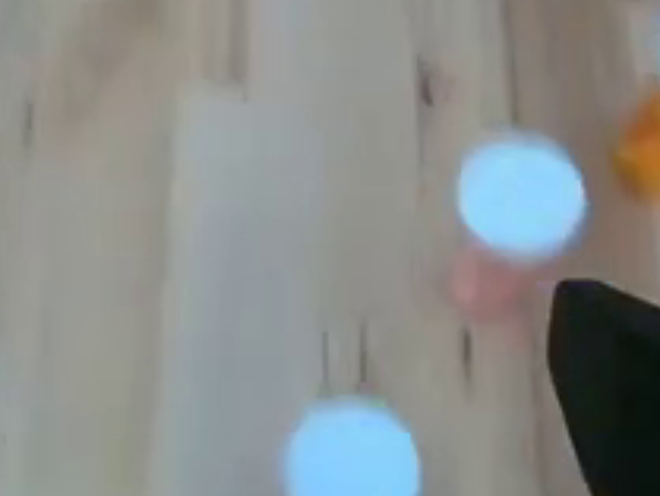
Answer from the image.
> depth from camera for the point at 645,428
Answer in a sentence.
I'd estimate 9.4 centimetres.
> depth from camera for the point at 348,194
Answer in a sentence.
I'd estimate 29.2 centimetres.
> depth from camera for the point at 513,232
Answer in a sentence.
I'd estimate 22.4 centimetres.
> depth from camera for the point at 522,251
Answer in a sentence.
I'd estimate 22.3 centimetres.
> depth from camera for the point at 279,317
Answer in a sentence.
I'd estimate 28.1 centimetres.
